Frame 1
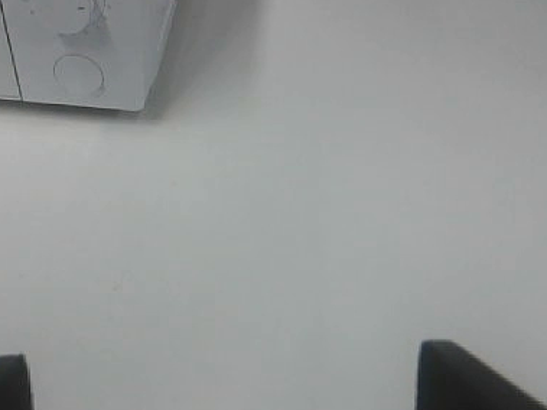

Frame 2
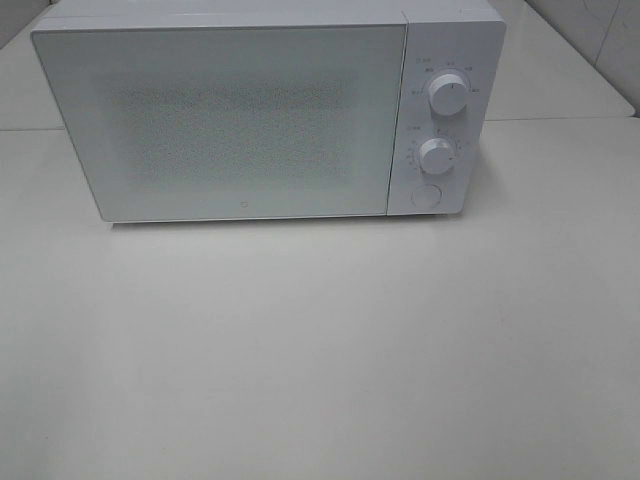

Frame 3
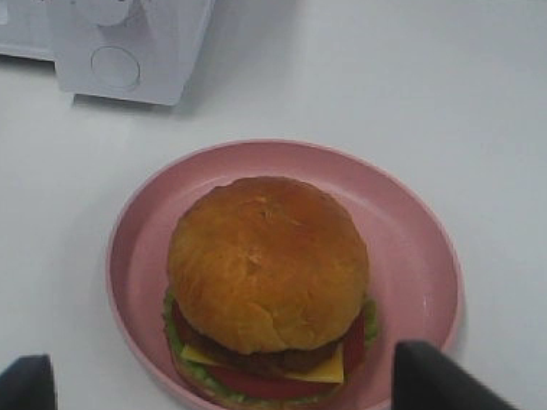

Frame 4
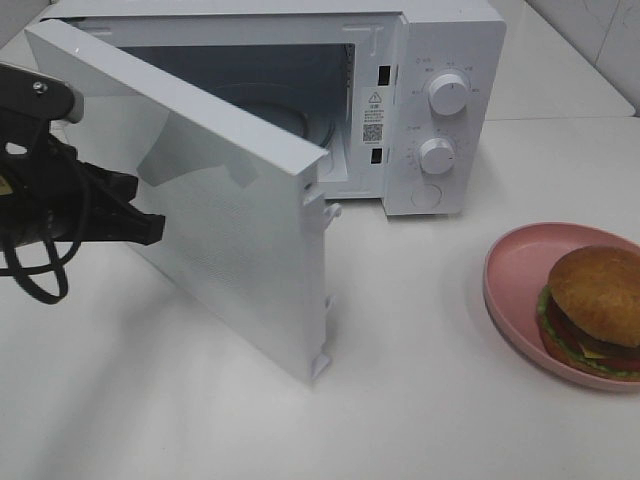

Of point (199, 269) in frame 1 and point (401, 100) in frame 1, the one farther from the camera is point (401, 100) in frame 1.
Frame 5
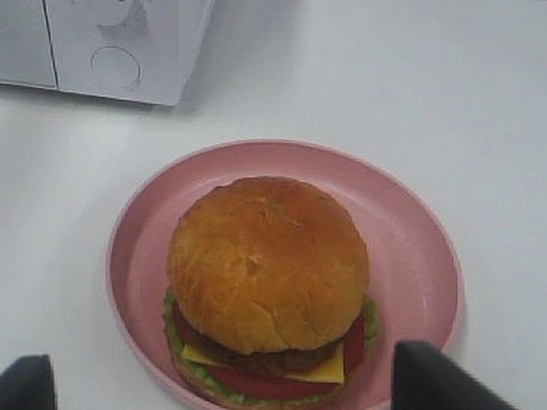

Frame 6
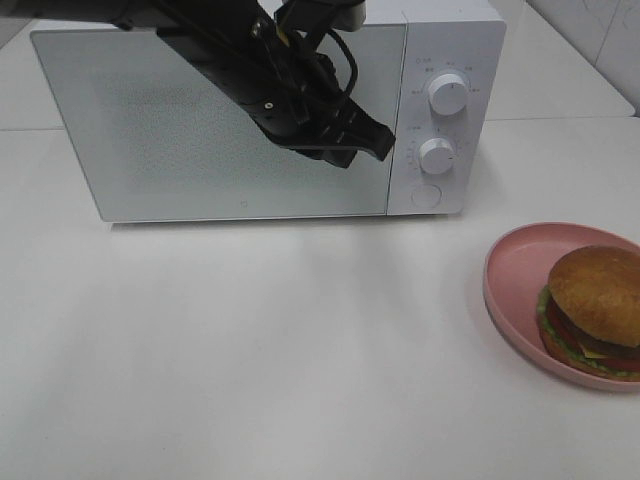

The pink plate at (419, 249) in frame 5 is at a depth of 457 mm.
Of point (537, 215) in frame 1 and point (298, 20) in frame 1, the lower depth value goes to point (537, 215) in frame 1.
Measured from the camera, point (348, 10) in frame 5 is 669 mm away.
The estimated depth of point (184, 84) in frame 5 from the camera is 530 mm.
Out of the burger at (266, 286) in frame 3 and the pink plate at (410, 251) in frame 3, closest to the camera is the burger.
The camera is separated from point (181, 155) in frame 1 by 524 mm.
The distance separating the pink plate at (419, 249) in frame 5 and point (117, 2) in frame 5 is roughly 244 mm.
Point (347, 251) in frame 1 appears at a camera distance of 472 mm.
